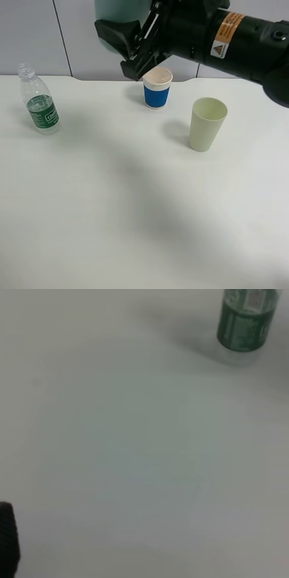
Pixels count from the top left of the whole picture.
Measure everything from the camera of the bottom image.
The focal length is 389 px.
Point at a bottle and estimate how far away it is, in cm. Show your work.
Position in the image: (248, 315)
Edge pixels: (220, 316), (270, 324)
Span in pixels = sqrt((270 - 220)^2 + (324 - 316)^2) = 51 px
Real span: about 4.8 cm
Depth = focal length * real span / span in pixels = 389 * 4.8 / 51 = 36.6 cm
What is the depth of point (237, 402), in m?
0.385
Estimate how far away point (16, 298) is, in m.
0.465
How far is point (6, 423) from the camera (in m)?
0.367
